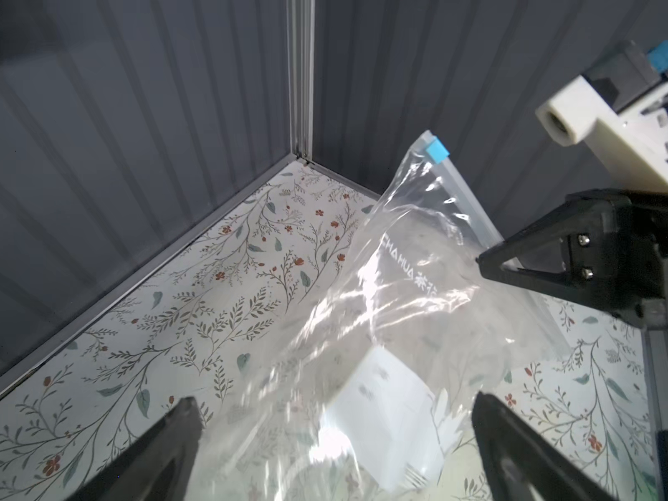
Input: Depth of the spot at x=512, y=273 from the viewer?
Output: 21.0 cm
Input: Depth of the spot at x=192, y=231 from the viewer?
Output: 50.9 cm
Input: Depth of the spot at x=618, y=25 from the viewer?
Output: 32.1 cm
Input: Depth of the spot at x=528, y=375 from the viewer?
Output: 39.8 cm
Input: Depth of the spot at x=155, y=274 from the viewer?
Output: 44.5 cm
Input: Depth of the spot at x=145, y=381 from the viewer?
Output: 35.6 cm
